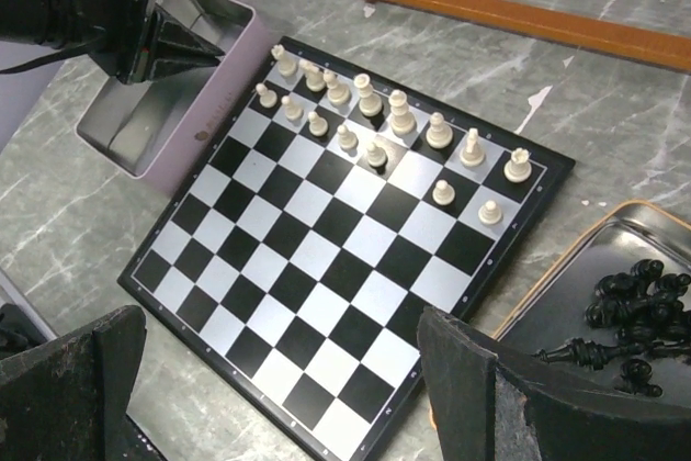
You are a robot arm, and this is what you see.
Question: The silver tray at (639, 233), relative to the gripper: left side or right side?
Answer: Right, no doubt.

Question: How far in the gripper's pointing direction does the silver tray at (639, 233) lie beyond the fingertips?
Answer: Around 13.9cm forward.

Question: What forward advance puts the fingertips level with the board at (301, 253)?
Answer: Roughly 17.4cm.

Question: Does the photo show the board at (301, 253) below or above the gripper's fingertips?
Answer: The board at (301, 253) appears above the gripper's fingertips in the photo.

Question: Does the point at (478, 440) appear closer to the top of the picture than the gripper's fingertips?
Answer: No.

